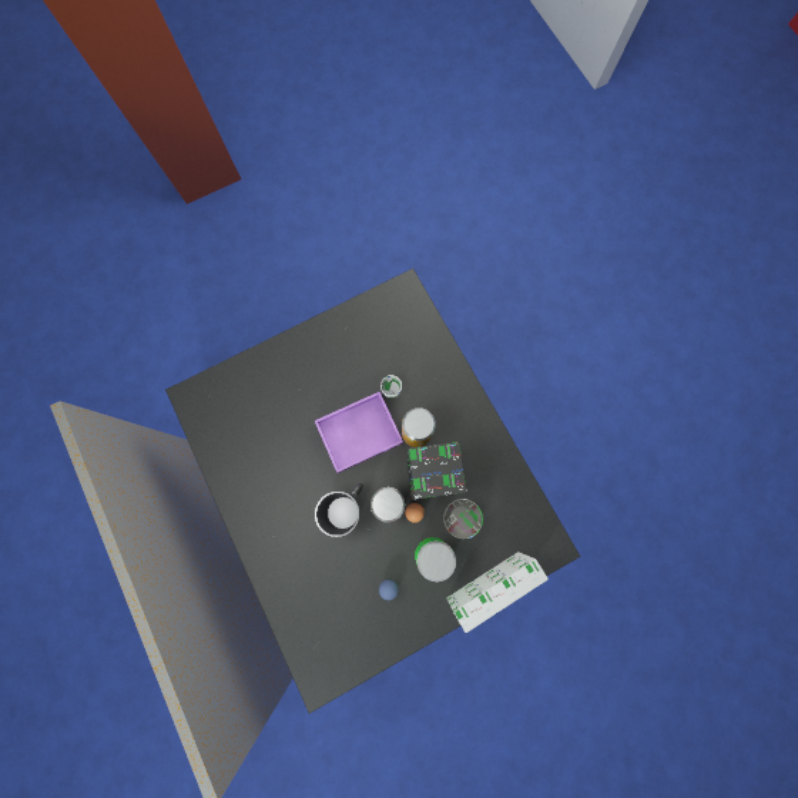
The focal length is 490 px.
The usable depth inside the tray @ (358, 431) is 2.2 cm.
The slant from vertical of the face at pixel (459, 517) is 89°.
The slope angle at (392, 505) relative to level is 0°.
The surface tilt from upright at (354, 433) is 90°.
